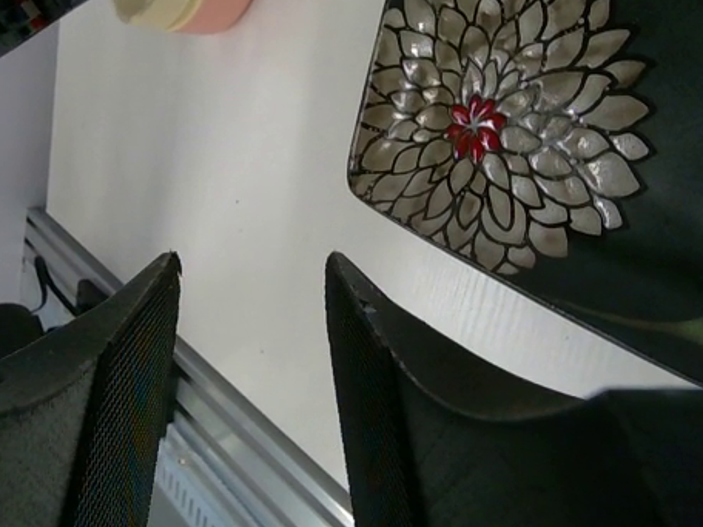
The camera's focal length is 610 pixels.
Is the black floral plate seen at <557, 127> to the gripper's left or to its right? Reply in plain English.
Compared with the jaws, the black floral plate seen at <557, 127> is off to the right.

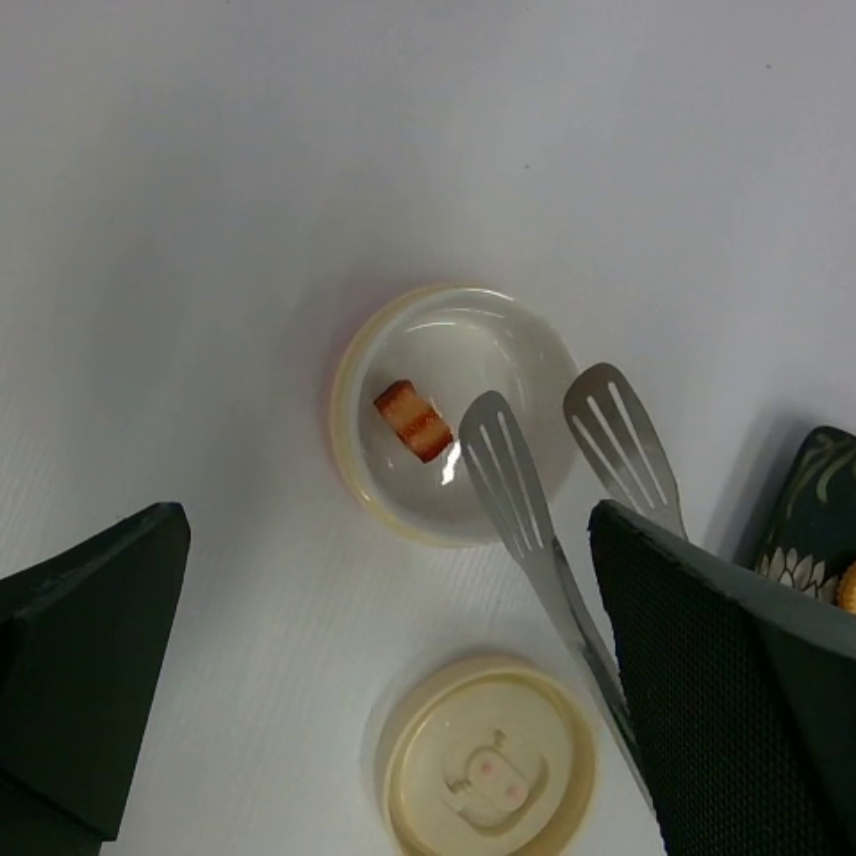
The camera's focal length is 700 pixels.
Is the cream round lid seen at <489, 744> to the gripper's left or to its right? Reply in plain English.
Compared with the jaws, the cream round lid seen at <489, 744> is off to the right.

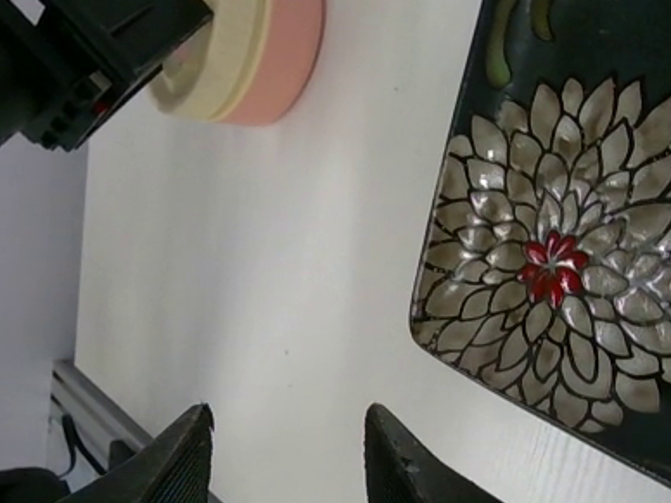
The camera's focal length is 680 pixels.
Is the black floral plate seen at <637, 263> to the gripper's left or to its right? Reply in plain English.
Compared with the jaws, the black floral plate seen at <637, 263> is off to the right.

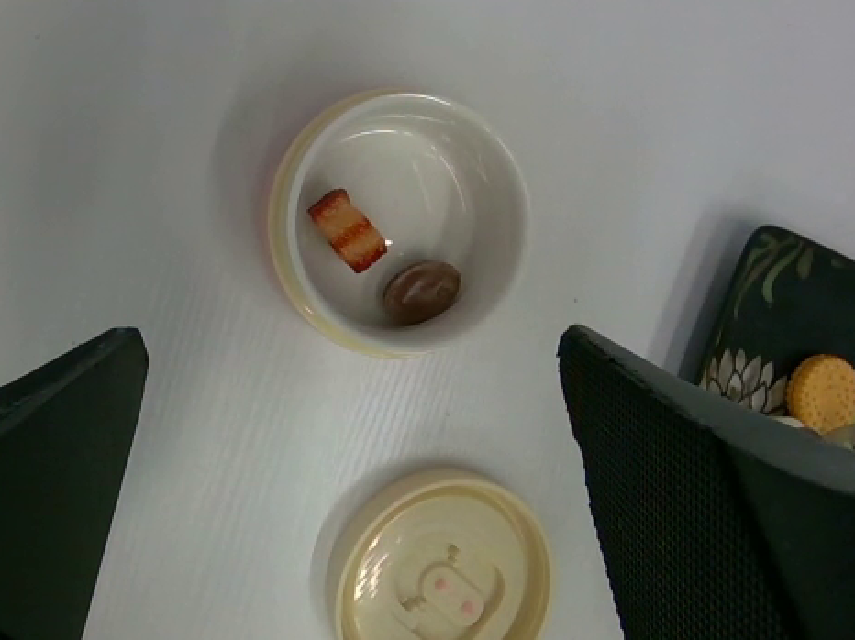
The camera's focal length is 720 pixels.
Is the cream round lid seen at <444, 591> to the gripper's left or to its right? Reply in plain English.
Compared with the jaws, the cream round lid seen at <444, 591> is off to the right.

